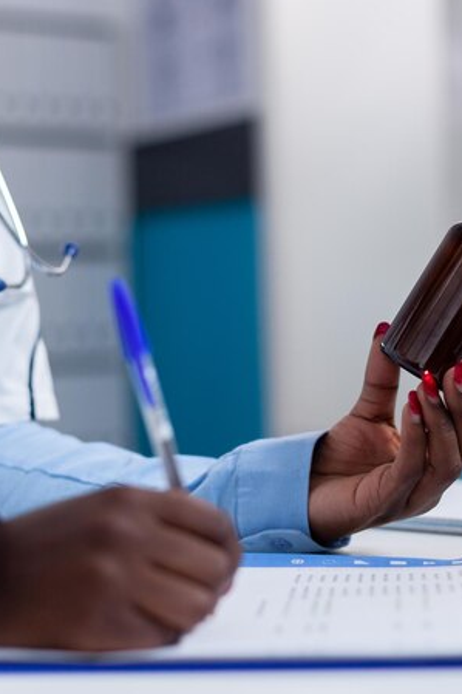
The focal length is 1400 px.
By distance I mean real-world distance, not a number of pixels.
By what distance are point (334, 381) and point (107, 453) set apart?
183cm

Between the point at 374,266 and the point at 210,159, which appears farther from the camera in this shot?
the point at 210,159

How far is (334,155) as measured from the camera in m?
2.79

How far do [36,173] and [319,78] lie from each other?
81 cm

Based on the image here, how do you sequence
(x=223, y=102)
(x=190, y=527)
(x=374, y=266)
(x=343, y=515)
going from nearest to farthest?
(x=190, y=527) < (x=343, y=515) < (x=374, y=266) < (x=223, y=102)

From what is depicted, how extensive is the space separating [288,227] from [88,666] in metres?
2.40

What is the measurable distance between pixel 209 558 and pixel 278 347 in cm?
243

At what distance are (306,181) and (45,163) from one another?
0.76 meters

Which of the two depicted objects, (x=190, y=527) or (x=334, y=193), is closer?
(x=190, y=527)

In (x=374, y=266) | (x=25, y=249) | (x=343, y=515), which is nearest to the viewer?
(x=343, y=515)

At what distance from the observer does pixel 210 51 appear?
3211mm

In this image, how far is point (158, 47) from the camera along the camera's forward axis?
11.2ft

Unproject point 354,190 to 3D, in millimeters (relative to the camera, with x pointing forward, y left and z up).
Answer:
(2736, -242, 305)

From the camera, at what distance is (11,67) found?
3303mm

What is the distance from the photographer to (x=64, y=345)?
130 inches

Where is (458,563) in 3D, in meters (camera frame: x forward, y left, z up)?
(0.76, -0.12, -0.12)

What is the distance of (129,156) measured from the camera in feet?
11.5

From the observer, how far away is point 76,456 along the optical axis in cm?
99

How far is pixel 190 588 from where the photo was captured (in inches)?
21.6

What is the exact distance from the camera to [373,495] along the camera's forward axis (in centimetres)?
86

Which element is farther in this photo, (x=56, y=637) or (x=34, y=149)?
(x=34, y=149)

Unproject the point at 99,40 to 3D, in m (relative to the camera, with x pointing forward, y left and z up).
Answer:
(3.45, 0.32, 0.75)

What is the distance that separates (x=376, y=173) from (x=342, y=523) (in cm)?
187
